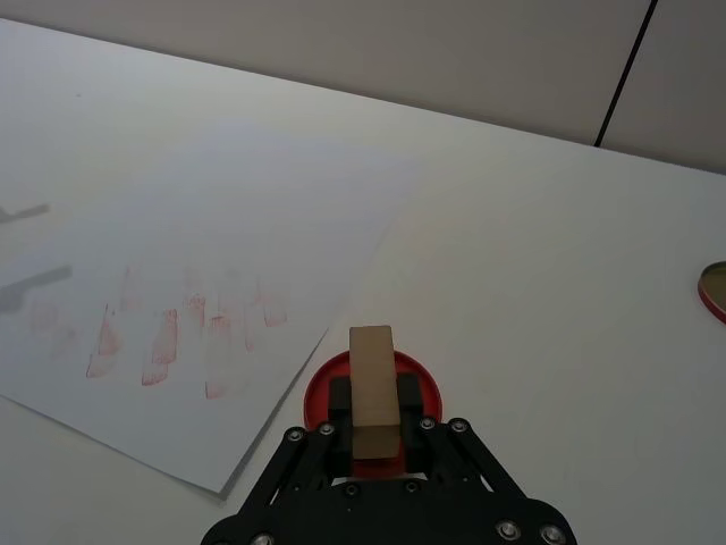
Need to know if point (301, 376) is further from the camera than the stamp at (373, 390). yes
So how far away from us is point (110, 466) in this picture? 20.1 cm
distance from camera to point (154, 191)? 34.9 cm
